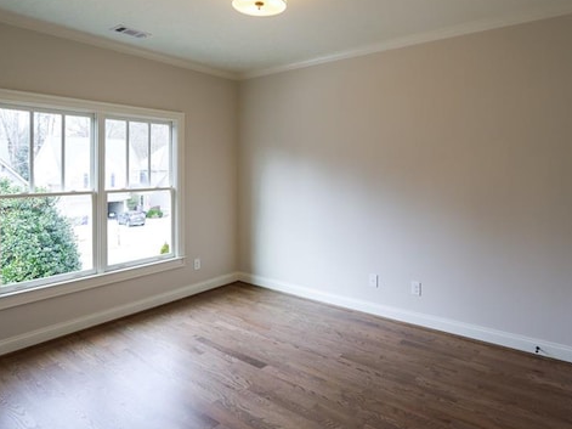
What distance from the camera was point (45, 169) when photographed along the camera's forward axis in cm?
361

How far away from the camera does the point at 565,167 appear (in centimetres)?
289

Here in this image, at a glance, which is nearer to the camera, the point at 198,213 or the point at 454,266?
the point at 454,266

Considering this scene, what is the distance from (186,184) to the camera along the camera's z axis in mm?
4721

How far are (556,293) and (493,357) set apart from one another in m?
0.72

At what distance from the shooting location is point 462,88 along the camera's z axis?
3366 mm

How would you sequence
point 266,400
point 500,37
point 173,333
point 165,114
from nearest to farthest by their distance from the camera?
1. point 266,400
2. point 500,37
3. point 173,333
4. point 165,114

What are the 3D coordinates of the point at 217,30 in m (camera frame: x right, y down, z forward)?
(-0.62, -1.68, 3.58)

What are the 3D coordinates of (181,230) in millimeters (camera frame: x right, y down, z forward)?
(-1231, 187, 4697)

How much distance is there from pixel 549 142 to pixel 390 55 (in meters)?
1.69

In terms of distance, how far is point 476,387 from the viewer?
8.73ft

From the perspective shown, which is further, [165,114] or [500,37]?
[165,114]

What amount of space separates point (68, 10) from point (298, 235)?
10.1 ft

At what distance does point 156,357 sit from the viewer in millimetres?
3230

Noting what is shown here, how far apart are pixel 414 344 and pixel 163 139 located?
3472 millimetres

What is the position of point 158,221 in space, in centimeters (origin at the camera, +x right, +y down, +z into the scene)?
(-147, 8, 459)

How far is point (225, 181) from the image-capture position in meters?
5.21

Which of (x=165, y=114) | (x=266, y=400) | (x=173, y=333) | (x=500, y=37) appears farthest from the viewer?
(x=165, y=114)

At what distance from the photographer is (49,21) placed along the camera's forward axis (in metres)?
3.41

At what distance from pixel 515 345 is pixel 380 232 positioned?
155 centimetres

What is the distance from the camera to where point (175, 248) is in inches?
186

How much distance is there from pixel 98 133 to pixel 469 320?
395 cm
